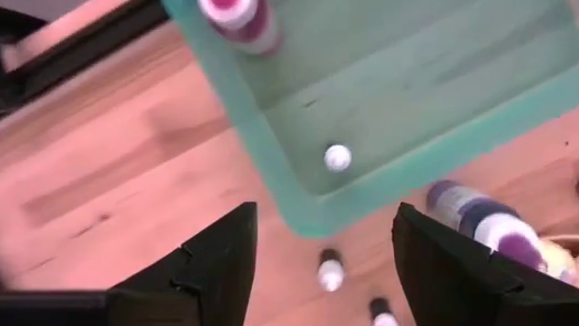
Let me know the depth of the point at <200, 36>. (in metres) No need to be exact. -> It's about 0.22 m away.
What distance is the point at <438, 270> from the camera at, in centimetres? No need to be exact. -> 8 cm.
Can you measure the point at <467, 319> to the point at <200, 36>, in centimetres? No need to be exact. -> roughly 21 cm
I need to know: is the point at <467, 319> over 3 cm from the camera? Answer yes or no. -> Yes
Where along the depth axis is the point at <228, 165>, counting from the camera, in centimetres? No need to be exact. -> I'd say 29 cm.
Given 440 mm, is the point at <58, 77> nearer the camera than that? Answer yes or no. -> Yes
